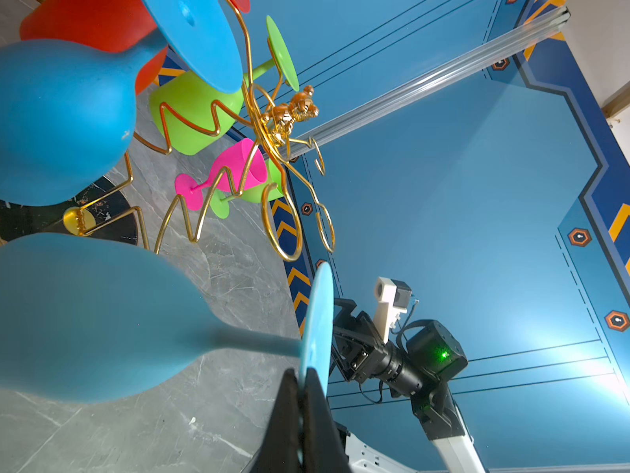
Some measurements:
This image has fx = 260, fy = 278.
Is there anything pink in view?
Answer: Yes, a pink goblet.
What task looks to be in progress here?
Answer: Colourful plastic goblets are being placed on a gold wire holder.
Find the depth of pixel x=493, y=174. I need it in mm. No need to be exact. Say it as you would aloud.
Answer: seven hundred seventy-six millimetres
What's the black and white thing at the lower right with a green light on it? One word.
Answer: Robot
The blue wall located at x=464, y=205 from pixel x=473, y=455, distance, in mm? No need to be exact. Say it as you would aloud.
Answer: five hundred sixty-six millimetres
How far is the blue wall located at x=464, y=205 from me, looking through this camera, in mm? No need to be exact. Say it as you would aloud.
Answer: seven hundred ninety-two millimetres
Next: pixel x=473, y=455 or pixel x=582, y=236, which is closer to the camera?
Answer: pixel x=473, y=455
